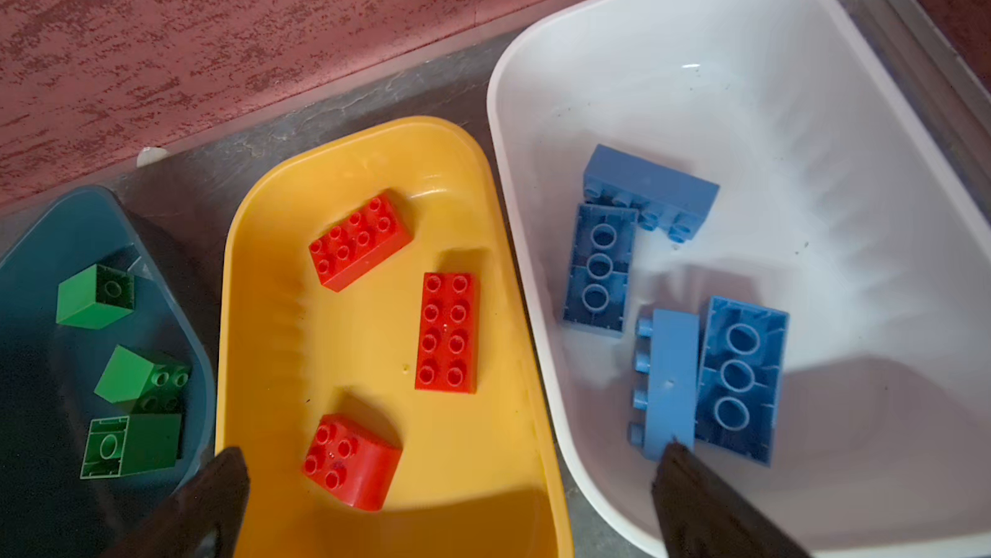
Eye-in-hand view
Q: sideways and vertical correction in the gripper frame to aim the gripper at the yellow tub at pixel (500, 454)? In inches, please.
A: 1.3 inches to the right, 4.6 inches down
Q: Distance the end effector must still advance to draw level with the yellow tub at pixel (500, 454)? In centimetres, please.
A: 9.2 centimetres
